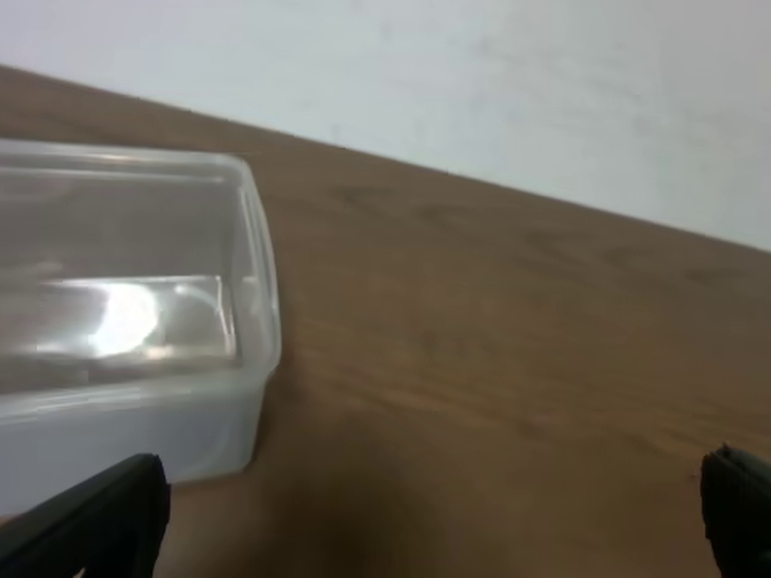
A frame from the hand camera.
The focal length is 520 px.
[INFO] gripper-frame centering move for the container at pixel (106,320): left: 22.0 cm, down: 9.1 cm
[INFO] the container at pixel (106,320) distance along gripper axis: 21.7 cm
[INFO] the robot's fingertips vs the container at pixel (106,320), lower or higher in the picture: lower
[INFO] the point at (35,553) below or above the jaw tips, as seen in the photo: below
